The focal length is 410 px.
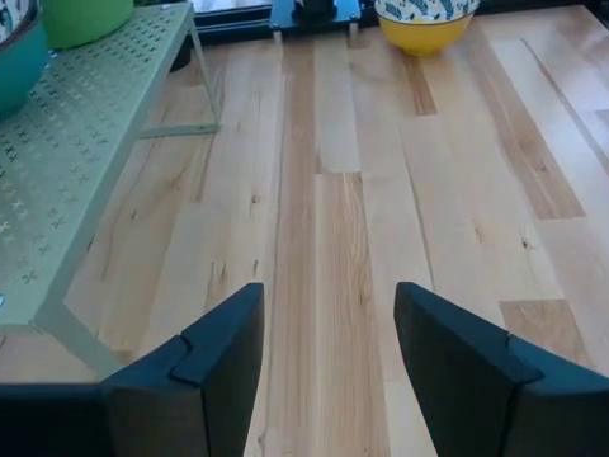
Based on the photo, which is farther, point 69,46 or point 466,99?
point 466,99

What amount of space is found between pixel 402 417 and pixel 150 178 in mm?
326

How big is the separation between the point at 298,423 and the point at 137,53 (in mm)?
290

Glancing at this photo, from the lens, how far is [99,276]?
34.8cm

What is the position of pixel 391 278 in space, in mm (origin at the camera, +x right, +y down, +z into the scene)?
(67, 39, 317)

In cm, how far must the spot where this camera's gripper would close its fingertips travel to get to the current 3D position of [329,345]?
18.9

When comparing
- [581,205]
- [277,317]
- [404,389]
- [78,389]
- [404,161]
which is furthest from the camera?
[404,161]

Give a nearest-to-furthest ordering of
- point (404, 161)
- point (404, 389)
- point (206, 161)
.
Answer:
point (404, 389)
point (404, 161)
point (206, 161)

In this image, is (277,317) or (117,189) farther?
(117,189)

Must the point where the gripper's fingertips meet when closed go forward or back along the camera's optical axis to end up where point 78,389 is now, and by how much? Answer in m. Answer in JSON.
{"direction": "back", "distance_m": 0.075}

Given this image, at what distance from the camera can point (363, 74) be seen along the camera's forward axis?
504 millimetres

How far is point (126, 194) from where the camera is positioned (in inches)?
16.13

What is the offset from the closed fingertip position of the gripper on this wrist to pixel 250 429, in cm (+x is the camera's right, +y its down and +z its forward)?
(-4.2, 10.7, 14.8)

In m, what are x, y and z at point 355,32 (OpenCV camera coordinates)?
(0.070, -0.269, 0.566)

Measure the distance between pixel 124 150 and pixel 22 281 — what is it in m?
0.098

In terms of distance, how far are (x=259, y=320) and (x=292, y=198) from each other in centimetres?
29.2

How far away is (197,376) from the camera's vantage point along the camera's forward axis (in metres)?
0.060

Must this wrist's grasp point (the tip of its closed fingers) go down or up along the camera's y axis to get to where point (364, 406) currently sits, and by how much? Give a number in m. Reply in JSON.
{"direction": "down", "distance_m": 0.093}

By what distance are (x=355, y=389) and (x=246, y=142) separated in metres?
0.282

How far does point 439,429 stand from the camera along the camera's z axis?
0.083 meters

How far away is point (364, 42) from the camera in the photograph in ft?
1.817

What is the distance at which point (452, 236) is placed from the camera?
1.104 ft

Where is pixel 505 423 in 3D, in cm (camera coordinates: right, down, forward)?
(3.0, 2.9, 6.1)

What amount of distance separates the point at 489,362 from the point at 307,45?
1.873ft

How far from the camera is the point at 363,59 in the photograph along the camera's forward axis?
528 mm

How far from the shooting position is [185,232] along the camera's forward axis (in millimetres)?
370

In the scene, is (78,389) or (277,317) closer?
(78,389)
